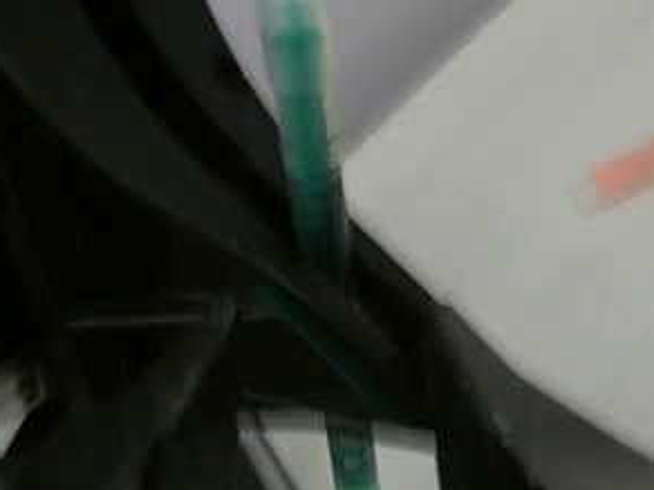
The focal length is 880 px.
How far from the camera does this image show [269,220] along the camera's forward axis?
161 mm

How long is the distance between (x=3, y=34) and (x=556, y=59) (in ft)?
1.689

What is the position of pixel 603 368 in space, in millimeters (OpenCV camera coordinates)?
(131, 58, 416)

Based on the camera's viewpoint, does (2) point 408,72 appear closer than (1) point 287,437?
No

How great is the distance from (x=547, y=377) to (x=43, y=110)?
33.4 centimetres

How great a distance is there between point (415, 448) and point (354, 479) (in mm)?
286

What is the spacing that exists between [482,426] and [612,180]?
1.391 ft

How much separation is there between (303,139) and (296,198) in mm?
11

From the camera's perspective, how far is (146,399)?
101 mm

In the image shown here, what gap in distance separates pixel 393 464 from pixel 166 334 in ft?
1.017

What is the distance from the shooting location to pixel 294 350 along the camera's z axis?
160 mm

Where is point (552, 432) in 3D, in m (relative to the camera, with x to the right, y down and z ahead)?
(0.023, 0.019, 0.090)

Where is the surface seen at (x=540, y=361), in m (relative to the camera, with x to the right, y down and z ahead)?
(0.108, 0.058, 0.443)

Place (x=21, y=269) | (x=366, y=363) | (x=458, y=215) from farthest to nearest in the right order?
(x=458, y=215) → (x=21, y=269) → (x=366, y=363)

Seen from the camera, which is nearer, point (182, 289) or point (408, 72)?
point (182, 289)

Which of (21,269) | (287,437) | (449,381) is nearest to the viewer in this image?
(449,381)

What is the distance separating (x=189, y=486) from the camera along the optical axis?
0.098m

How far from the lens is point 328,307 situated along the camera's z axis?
0.152 metres

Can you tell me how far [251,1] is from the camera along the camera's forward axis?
0.689m

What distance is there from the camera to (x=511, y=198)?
0.541 m

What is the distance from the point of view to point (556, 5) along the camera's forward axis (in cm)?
65.8

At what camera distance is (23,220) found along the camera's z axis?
0.171 m
